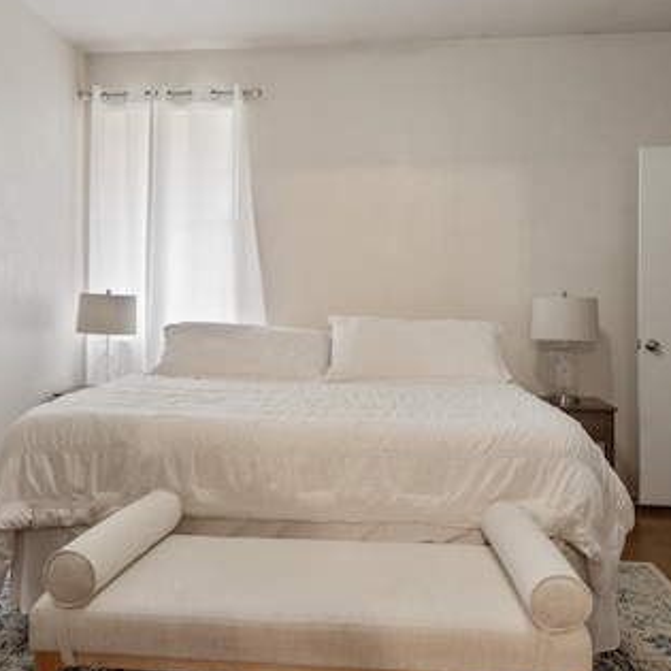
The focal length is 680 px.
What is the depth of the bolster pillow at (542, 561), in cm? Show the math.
Opposite edges: (491, 505), (578, 628)
Physical span ≈ 33.9 cm
Apparent span = √((578 - 491)² + (628 - 505)²) = 151 px
Distance from the camera = focal length × physical span / apparent span = 680 × 33.9 / 151 = 152.7 cm
